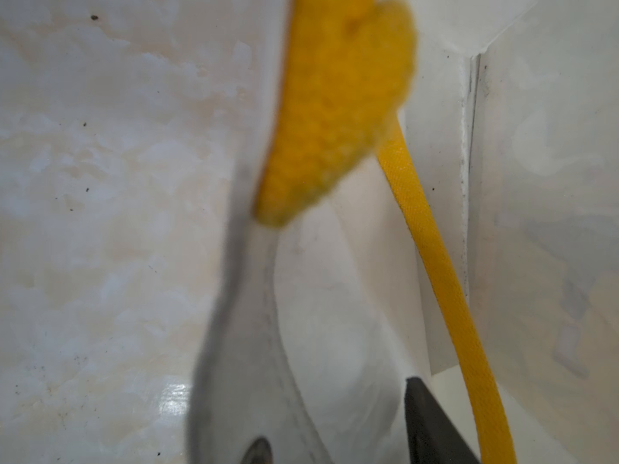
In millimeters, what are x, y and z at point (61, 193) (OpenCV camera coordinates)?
(-155, -23, 205)

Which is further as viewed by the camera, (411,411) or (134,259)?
(134,259)

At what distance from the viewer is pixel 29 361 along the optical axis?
0.689 feet

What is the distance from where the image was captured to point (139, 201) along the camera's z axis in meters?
0.213

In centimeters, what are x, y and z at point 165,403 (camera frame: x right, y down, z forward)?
(-10.3, 11.7, 22.7)

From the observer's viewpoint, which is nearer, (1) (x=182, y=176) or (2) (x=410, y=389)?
(2) (x=410, y=389)

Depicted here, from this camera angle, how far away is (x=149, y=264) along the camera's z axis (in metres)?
0.217

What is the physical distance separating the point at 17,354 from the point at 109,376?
0.052 meters

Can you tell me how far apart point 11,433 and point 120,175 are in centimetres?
16.9

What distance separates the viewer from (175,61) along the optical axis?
0.690 ft

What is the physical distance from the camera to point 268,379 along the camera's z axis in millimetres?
160

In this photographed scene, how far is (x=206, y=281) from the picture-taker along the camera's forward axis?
225mm

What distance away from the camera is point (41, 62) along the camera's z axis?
0.198 meters

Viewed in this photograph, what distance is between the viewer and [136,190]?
212mm

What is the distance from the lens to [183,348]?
226 mm

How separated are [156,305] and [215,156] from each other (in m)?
0.107

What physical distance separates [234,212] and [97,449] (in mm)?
179

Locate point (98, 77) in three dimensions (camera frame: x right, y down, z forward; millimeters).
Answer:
(-133, -93, 203)

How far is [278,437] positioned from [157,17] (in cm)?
24.3

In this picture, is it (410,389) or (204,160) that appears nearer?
(410,389)

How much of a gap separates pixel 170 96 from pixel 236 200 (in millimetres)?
77
